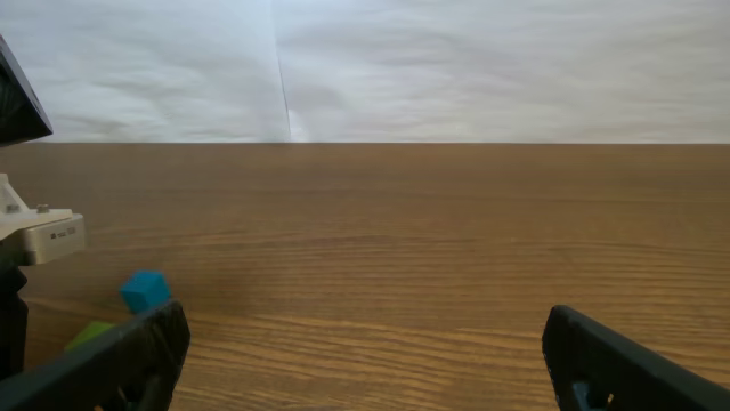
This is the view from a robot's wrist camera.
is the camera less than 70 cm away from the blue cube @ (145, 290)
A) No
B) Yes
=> B
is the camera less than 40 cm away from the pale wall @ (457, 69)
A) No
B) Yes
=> A
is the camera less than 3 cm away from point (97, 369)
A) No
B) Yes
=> A
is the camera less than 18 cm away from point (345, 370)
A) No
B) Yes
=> A
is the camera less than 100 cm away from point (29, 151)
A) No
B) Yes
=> B
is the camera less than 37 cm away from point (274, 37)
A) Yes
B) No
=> B
